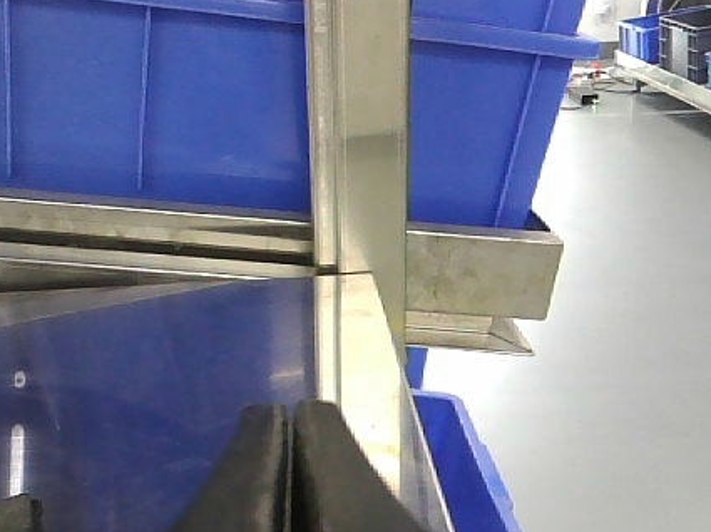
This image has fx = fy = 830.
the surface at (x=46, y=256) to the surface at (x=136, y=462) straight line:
24.1 cm.
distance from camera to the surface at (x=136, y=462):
39.1 cm.
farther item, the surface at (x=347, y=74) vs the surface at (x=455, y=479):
The surface at (x=455, y=479).
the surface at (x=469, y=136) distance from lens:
66.2 cm.
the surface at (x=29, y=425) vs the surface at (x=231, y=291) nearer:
The surface at (x=29, y=425).
